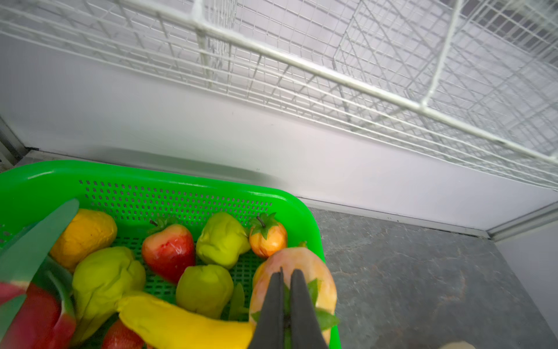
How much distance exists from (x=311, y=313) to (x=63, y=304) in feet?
0.839

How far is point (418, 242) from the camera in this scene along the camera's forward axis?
1.569 feet

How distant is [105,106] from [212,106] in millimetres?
150

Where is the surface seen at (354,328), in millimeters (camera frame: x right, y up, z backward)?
(118, -239, -319)

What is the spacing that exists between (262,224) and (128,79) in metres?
0.254

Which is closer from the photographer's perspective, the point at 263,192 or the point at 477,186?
the point at 263,192

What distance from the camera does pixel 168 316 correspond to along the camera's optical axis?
169mm

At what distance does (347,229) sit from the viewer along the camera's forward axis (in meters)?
0.431

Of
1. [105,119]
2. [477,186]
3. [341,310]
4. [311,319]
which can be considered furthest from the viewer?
[477,186]

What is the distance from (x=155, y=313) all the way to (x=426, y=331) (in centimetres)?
44.2

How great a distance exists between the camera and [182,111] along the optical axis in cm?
29.0

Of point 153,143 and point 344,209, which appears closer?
point 153,143

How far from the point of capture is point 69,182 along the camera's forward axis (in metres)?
0.231

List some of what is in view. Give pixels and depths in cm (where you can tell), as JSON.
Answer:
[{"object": "green leaf", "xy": [314, 290]}, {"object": "green basket", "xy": [151, 172], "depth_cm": 25.7}, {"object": "pink-orange fruit", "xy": [301, 262]}]

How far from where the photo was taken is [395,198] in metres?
0.479

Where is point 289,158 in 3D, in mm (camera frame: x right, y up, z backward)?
(13, 23, -365)

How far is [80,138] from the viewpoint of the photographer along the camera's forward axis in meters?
0.314

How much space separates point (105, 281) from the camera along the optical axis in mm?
205
